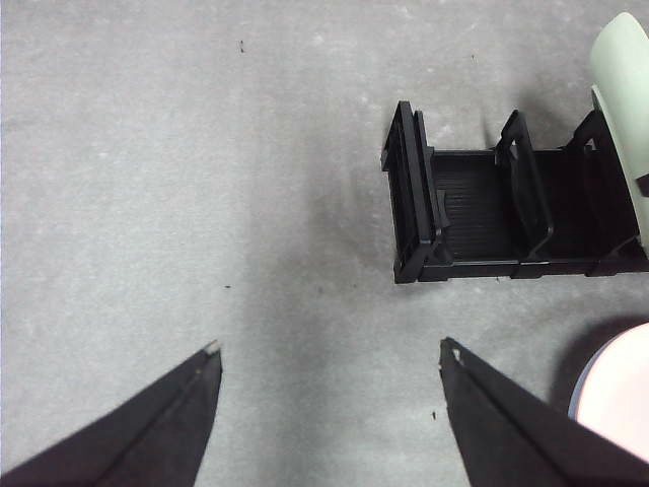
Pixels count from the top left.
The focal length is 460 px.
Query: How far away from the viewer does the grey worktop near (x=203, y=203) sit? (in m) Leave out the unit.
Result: 0.392
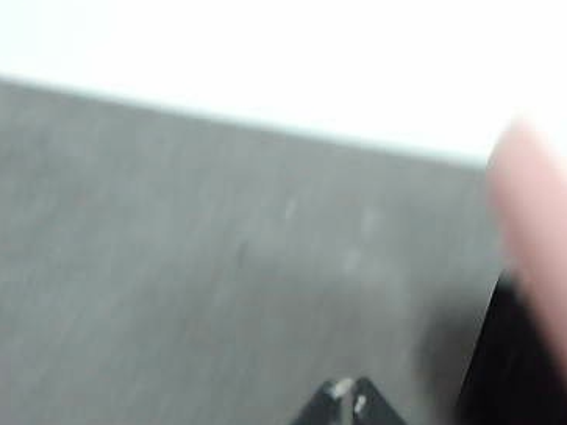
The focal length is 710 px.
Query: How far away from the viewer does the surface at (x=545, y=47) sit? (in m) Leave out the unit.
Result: 0.685
